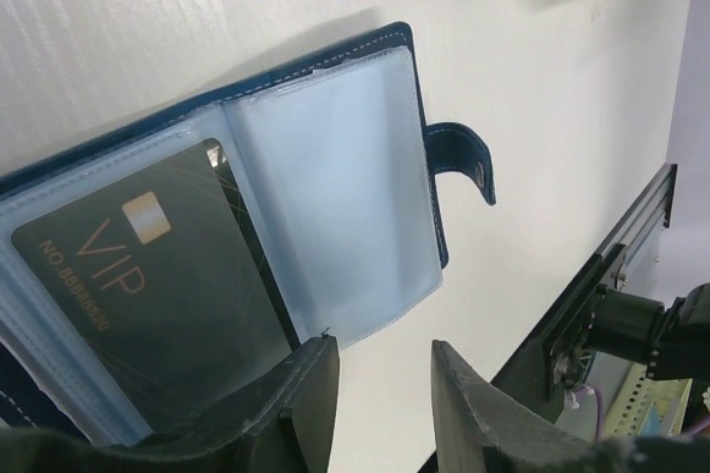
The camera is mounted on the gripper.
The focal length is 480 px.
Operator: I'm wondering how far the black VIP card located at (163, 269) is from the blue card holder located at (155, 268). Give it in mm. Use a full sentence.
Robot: The distance separating the blue card holder located at (155, 268) and the black VIP card located at (163, 269) is roughly 2mm.
